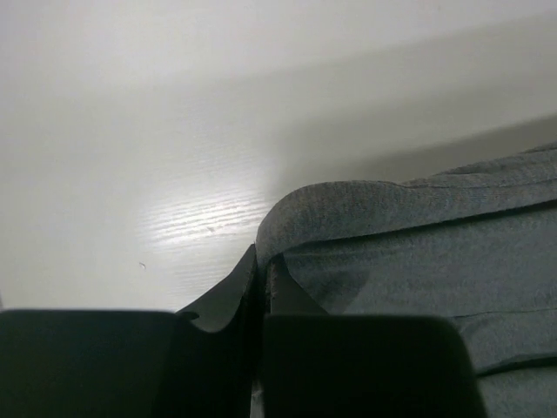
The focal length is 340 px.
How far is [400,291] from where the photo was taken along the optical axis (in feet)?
0.889

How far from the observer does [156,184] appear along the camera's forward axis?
323mm

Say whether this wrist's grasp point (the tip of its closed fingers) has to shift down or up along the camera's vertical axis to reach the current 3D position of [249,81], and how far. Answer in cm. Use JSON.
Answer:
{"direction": "up", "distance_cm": 13.6}

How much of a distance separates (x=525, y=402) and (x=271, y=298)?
12.98 inches

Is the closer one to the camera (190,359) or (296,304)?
(190,359)

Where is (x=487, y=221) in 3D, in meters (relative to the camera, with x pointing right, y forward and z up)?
(0.156, 0.253, -0.007)

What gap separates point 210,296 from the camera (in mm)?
90

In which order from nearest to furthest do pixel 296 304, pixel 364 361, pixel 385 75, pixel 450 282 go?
1. pixel 364 361
2. pixel 296 304
3. pixel 450 282
4. pixel 385 75

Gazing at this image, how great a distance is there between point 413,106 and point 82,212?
0.327m

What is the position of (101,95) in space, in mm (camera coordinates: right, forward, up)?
(-166, 317, 109)

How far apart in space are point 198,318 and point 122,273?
0.977 feet

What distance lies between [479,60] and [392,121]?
9.2cm

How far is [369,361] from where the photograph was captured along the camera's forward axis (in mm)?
31

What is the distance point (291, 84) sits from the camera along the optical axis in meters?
0.309

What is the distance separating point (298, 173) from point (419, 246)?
123 mm

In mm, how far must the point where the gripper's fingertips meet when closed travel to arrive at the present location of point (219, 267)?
189

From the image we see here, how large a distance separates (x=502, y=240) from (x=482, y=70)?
0.503 feet

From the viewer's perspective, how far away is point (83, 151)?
0.323m

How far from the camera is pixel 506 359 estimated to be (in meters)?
0.295

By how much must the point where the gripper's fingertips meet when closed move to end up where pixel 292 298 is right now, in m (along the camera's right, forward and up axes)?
(0.010, -0.062, -0.005)

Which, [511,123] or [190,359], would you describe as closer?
[190,359]

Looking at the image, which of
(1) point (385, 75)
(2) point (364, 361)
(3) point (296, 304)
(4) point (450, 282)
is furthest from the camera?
(1) point (385, 75)

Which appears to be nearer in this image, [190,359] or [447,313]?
[190,359]

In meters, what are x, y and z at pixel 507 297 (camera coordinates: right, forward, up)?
(0.192, 0.283, -0.071)

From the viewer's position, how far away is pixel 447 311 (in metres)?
0.283

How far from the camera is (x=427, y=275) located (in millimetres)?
267

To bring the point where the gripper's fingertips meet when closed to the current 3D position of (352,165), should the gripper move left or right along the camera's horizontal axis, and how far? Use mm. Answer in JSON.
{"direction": "right", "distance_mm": 74}
